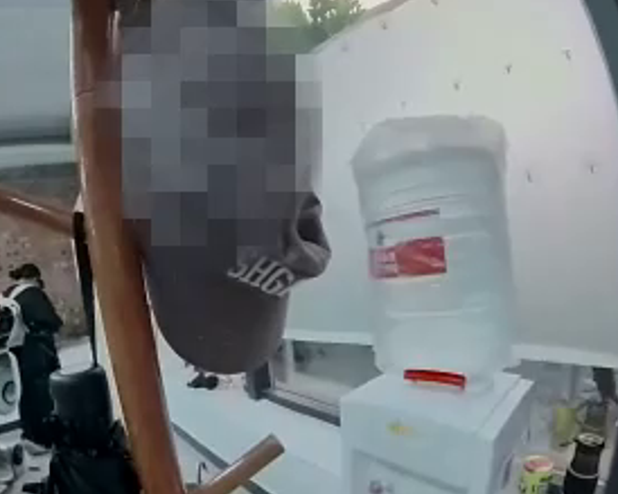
1. Pick the nearer of point 560,307 and point 64,181.
Point 560,307
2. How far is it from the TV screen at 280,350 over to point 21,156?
Not in this picture
3. what is distance of the dark cap at 249,294 to the camera
Approximately 0.2 meters
4. Between point 445,183 and point 57,190, what's the distance?
Approximately 3.4 meters
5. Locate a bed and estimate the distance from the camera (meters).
Not visible
